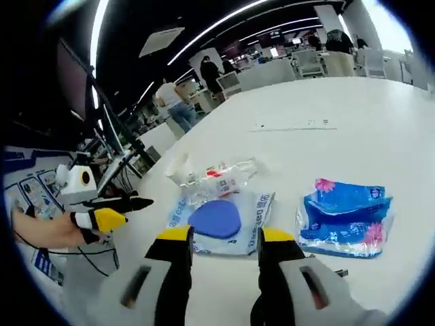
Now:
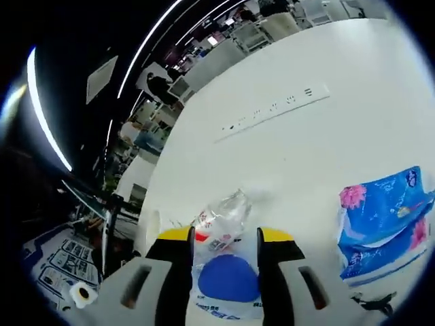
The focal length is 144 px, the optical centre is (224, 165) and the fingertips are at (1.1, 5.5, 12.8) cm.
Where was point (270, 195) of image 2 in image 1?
[269, 173]
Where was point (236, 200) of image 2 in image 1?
[248, 162]
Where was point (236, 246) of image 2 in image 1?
[233, 196]
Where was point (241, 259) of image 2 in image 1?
[234, 206]
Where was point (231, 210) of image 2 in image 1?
[243, 166]
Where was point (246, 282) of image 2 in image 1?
[230, 223]
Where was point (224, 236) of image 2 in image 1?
[231, 181]
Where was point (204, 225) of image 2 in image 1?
[221, 168]
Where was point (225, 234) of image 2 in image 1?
[233, 179]
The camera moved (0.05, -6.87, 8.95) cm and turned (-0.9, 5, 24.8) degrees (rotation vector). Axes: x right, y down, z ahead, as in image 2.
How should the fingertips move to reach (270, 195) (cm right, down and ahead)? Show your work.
In image 1: (269, 173)
Lens distortion: too large to triangulate
Estimated depth ≈ 19.2 cm
Right of the camera ≈ 6.5 cm
Down from the camera ≈ 4.3 cm
From the fingertips = (right, down, depth) - fingertips = (6.5, 4.3, 19.2) - (1.1, 5.5, 12.8) = (5.4, -1.2, 6.4) cm
Between the fingers? no
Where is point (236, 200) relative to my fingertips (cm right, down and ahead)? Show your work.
In image 1: (248, 162)
Lens distortion: small
Corrected for the turn = (248, 162) rotated by (0.9, -5, -24.8) degrees = (232, 153)
Disparity in y = 153 - 200 = -47 px
Pixels from centre = 153 - 165 = -12 px
Depth = (focal length · move down - pixels from centre · move ahead) / disparity = (144 · (-6.87) - (-12) · 8.95) / (-47) = (-989.28 - (-107.4)) / (-47) = -881.88 / (-47) = 18.8 cm
Right of the camera ≈ 1.6 cm
Down from the camera ≈ 4.8 cm
From the fingertips = (right, down, depth) - fingertips = (1.6, 4.8, 18.8) - (1.1, 5.5, 12.8) = (0.5, -0.7, 6.0) cm
Between the fingers? no
